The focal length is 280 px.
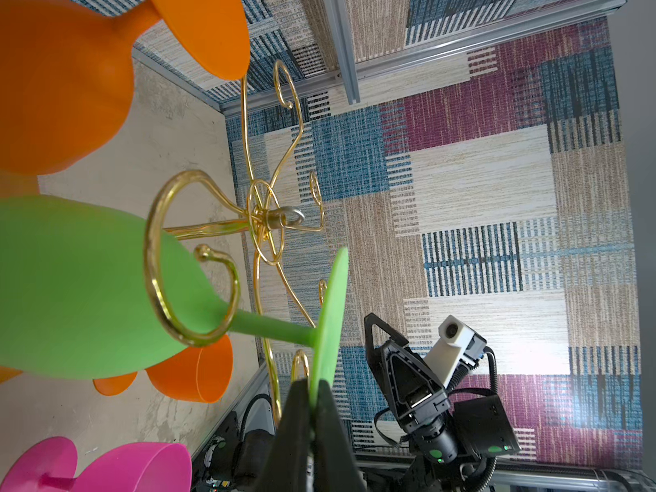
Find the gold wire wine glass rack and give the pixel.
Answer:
(268, 217)

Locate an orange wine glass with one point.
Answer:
(26, 85)

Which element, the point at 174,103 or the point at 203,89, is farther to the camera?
the point at 203,89

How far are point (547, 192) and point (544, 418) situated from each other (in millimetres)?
527

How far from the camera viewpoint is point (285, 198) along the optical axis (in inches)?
31.91

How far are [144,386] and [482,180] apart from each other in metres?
0.813

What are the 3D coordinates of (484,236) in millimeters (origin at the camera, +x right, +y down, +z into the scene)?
(385, -23, 714)

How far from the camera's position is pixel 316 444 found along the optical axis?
0.071 m

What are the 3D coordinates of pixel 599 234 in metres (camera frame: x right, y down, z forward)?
(0.609, -0.025, 0.667)

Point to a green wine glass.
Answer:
[38, 285]

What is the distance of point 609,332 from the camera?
0.688 metres

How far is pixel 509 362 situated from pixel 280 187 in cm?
74.7

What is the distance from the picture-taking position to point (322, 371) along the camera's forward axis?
0.093 meters

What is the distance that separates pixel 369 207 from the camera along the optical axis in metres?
0.764

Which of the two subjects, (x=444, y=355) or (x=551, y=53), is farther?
(x=551, y=53)

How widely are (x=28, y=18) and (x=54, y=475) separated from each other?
0.432 metres

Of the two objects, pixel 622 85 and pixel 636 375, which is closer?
pixel 622 85

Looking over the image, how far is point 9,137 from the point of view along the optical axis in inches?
5.55

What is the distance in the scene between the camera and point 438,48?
2.205 ft

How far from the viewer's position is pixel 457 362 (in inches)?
14.73
